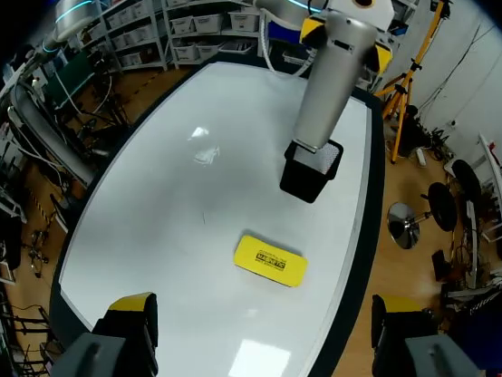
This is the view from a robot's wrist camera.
How long does the yellow eraser measure from end to end? Tell me briefly. Answer: around 107 mm
To pick up the yellow eraser, how wide is it across? Tell me briefly. Answer: That'd be about 47 mm.
Depth estimate for the yellow eraser, please. Tell me briefly. Answer: I'd say 280 mm.
